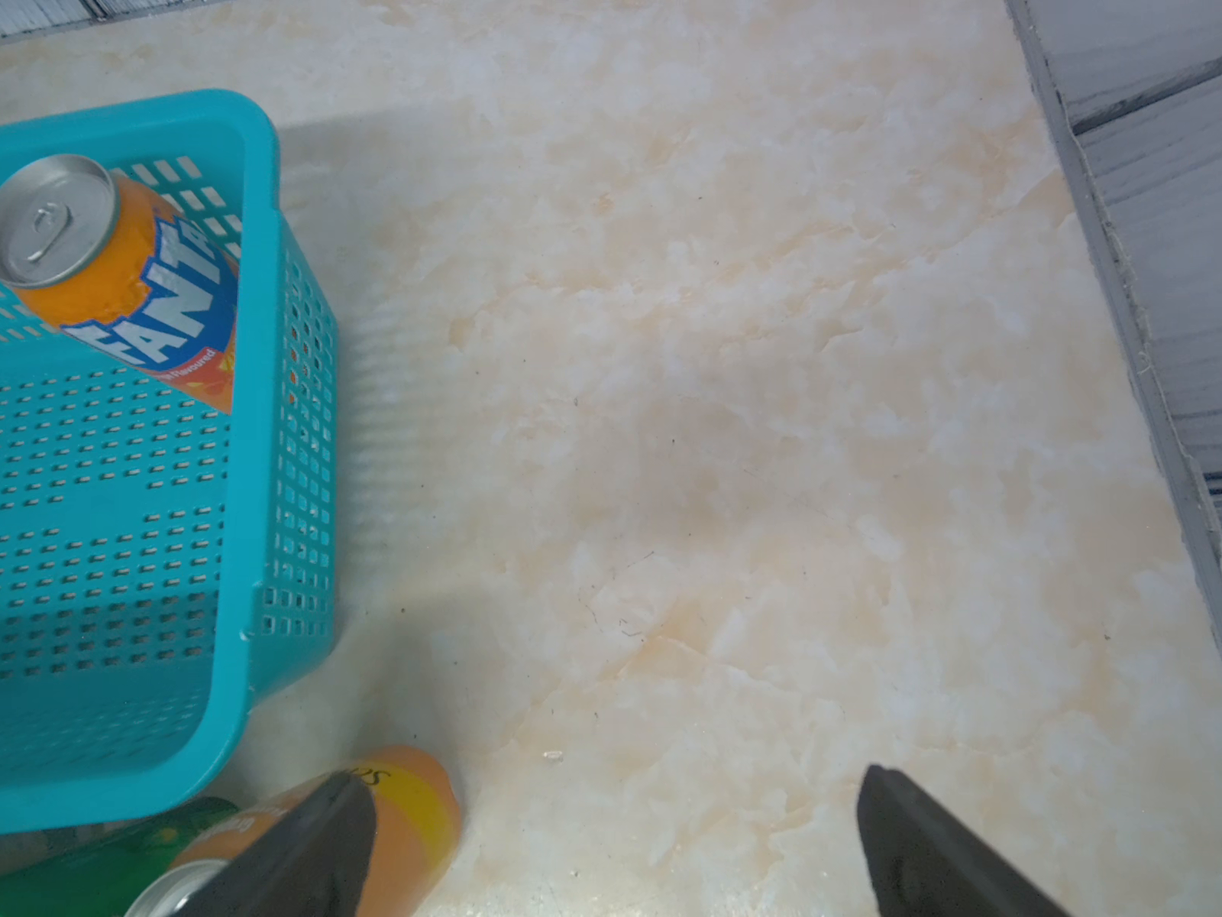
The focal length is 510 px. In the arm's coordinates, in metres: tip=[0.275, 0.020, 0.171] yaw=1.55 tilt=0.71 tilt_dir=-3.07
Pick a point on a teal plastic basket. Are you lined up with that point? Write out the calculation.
Teal plastic basket: pixel (116, 526)
Going straight down, the gripper lands at: (647, 682)
Offset right in the image ≈ -0.300 m
Offset up in the image ≈ 0.074 m
Image right, in the arm's axes = (cos(yaw), sin(yaw)) = (cos(1.55), sin(1.55)) = (0.021, 1.000)
Image up, in the arm's axes = (-sin(yaw), cos(yaw)) = (-1.000, 0.021)
Move = offset right × image right + offset up × image up = -0.300 × (0.021, 1.000) + 0.074 × (-1.000, 0.021) = (-0.080, -0.298) m
New position = tip + move = (0.275, 0.020) + (-0.080, -0.298) = (0.195, -0.278) m
Length of the move = √((-0.080)² + (-0.298)²) = 0.309 m
Lined up (within 0.02 m)? 0.309 ≥ 0.02, so no
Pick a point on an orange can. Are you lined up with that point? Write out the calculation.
Orange can: pixel (90, 246)
Going straight down, the gripper lands at: (647, 682)
Offset right in the image ≈ -0.200 m
Offset up in the image ≈ 0.150 m
Image right, in the arm's axes = (cos(yaw), sin(yaw)) = (cos(1.55), sin(1.55)) = (0.021, 1.000)
Image up, in the arm's axes = (-sin(yaw), cos(yaw)) = (-1.000, 0.021)
Move = offset right × image right + offset up × image up = -0.200 × (0.021, 1.000) + 0.150 × (-1.000, 0.021) = (-0.154, -0.197) m
New position = tip + move = (0.275, 0.020) + (-0.154, -0.197) = (0.121, -0.177) m
Length of the move = √((-0.154)² + (-0.197)²) = 0.250 m
Lined up (within 0.02 m)? 0.250 ≥ 0.02, so no
